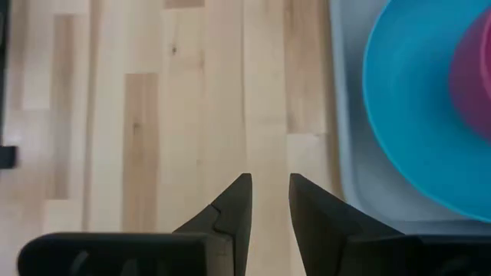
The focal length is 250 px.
Aiming the tool tip at the pink bowl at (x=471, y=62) without moving forward requires 16.0 cm right and 4.5 cm up.
Compared with the fingertips, the blue plate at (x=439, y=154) sits off to the side by 17.4 cm right.
The remaining forward travel before the fingers are even with the blue plate is 12.1 cm.
